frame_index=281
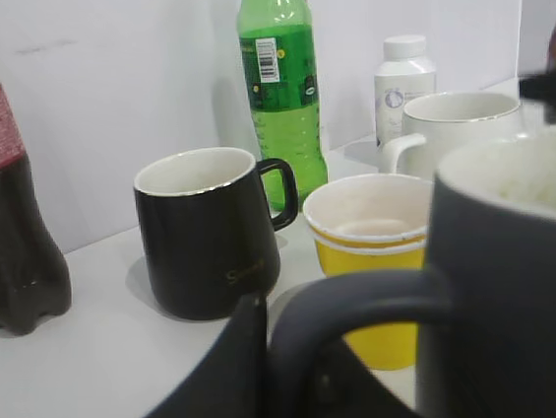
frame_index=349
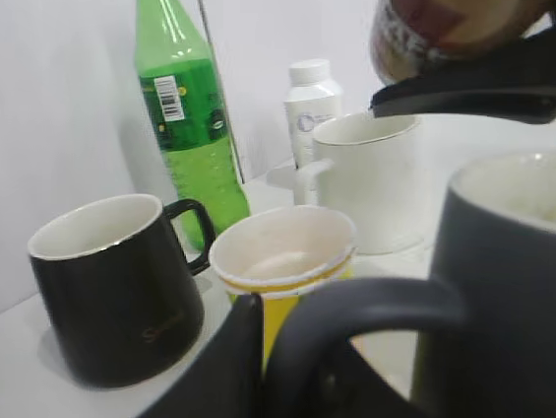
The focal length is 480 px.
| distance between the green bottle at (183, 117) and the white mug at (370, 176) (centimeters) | 14.9 |
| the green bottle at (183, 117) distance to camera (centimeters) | 37.0 |
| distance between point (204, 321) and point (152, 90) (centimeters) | 17.6 |
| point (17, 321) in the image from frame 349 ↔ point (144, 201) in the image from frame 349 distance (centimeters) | 16.1 |
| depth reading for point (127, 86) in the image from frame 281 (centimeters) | 41.8 |
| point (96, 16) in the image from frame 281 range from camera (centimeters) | 38.8 |
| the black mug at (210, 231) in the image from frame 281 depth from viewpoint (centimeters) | 28.5 |
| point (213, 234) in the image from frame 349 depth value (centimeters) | 34.9 |
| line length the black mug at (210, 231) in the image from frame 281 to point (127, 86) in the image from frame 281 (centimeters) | 20.1 |
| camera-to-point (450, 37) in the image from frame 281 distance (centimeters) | 65.8 |
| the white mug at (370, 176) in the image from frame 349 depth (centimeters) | 34.2 |
